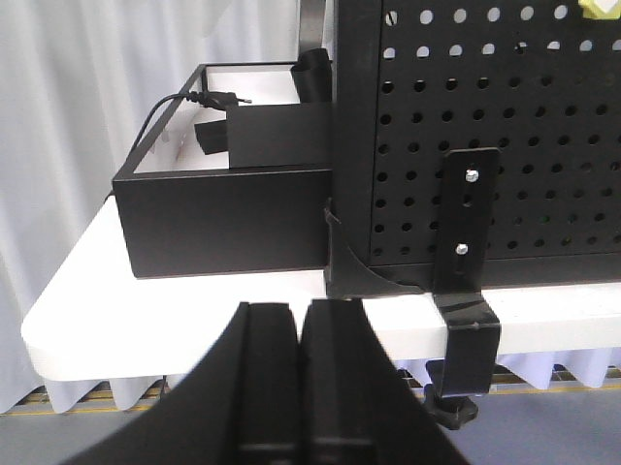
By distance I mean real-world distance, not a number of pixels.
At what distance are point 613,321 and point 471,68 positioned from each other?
0.17 metres

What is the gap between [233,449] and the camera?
0.213ft

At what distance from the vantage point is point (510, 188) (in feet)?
0.88

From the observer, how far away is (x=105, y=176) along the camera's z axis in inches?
41.71

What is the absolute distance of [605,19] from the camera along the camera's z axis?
0.23 metres

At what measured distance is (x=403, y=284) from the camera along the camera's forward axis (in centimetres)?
29.2

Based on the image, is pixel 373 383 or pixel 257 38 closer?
pixel 373 383

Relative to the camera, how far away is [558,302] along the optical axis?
11.42 inches

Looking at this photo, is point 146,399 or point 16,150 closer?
point 16,150

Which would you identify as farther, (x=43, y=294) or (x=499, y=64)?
(x=43, y=294)

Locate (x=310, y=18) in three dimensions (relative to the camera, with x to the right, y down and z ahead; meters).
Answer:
(0.013, -0.231, 0.578)

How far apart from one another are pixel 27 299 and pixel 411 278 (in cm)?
112.5

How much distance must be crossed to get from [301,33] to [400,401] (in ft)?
1.92

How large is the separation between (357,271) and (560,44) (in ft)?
0.52

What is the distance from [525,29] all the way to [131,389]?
50.20 inches

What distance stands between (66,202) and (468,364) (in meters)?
0.95

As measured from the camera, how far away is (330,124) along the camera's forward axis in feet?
0.99

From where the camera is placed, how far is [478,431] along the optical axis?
3.924ft

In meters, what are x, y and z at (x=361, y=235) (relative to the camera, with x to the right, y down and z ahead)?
(0.036, 0.015, 0.276)

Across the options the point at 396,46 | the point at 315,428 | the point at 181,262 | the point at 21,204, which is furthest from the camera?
the point at 21,204

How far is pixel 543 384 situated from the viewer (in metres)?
1.27

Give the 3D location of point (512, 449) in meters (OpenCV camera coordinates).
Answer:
(0.508, 0.572, 1.149)

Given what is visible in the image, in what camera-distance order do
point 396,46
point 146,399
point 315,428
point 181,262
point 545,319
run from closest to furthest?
point 315,428, point 396,46, point 545,319, point 181,262, point 146,399
